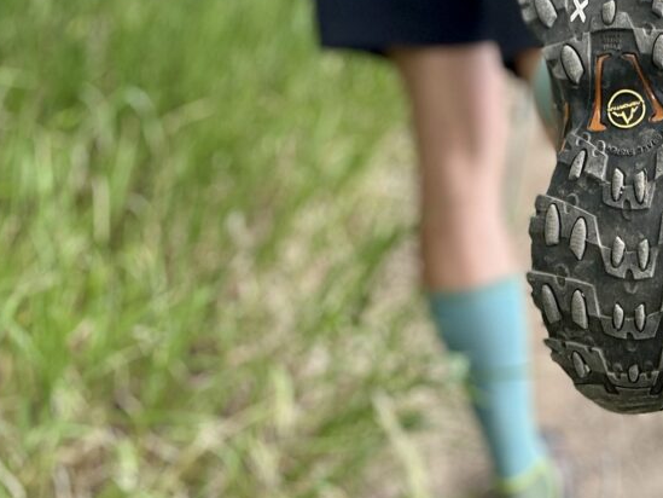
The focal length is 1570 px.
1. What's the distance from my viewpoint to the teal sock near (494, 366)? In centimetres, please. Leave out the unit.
148
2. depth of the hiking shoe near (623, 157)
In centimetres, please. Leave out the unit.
93
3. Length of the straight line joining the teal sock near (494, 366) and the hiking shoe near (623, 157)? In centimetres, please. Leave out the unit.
59
